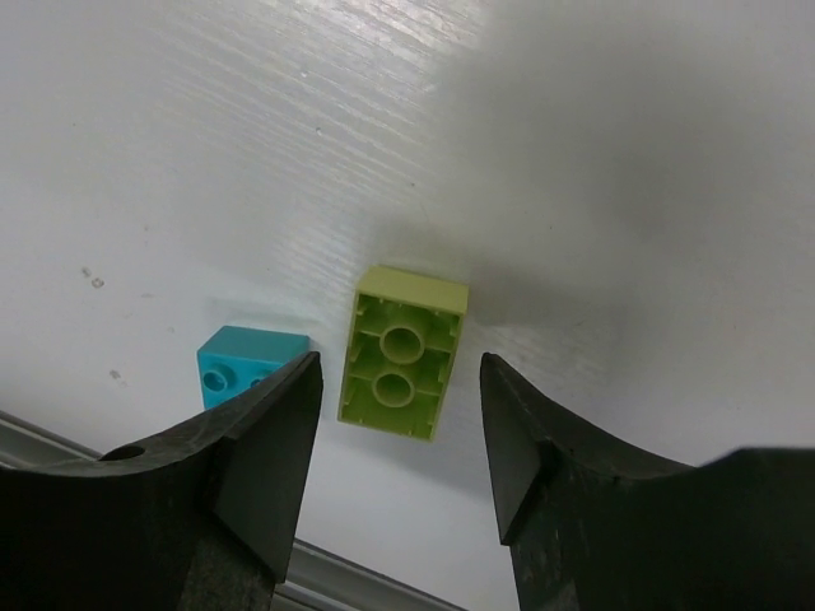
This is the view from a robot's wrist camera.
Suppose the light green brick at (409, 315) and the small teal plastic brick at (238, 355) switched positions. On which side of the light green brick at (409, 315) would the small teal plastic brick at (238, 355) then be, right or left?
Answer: right
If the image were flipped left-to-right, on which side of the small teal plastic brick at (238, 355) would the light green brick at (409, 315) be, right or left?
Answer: left
